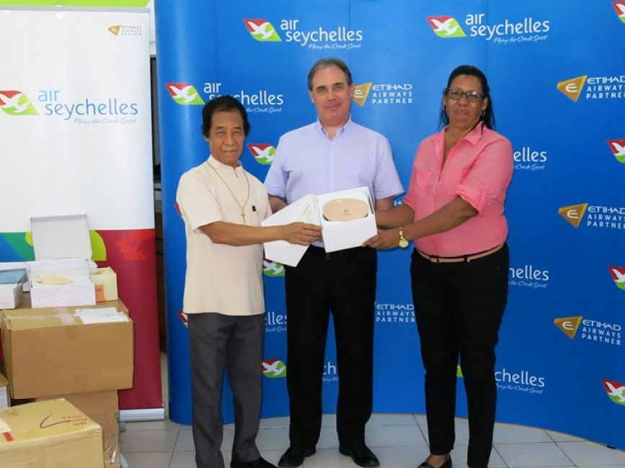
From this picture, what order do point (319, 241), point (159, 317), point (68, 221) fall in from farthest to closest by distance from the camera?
1. point (159, 317)
2. point (68, 221)
3. point (319, 241)

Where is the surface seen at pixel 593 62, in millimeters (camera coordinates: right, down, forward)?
(1256, -770, 3336)

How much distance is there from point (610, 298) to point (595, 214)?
1.28 feet

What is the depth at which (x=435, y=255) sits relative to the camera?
2.91m

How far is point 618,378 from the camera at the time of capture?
3439mm

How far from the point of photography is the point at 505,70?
3531 millimetres

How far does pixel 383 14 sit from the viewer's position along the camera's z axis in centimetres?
356

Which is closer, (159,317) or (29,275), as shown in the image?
(29,275)

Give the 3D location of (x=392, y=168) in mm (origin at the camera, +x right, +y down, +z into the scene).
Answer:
(336, -278, 3104)

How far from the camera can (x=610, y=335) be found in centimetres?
345

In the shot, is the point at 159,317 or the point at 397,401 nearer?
the point at 397,401

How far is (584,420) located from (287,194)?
72.5 inches

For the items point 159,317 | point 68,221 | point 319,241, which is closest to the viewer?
point 319,241

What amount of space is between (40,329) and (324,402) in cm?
165

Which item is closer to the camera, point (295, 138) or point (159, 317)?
point (295, 138)

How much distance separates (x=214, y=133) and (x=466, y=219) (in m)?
1.00

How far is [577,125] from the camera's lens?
3416mm

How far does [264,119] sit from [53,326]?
1435 mm

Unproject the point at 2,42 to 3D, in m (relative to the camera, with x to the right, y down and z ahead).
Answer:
(-1.46, -0.91, 3.37)

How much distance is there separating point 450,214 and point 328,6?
53.1 inches

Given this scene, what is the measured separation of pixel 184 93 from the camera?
343 centimetres

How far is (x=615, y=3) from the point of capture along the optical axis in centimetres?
324

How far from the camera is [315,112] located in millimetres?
3587
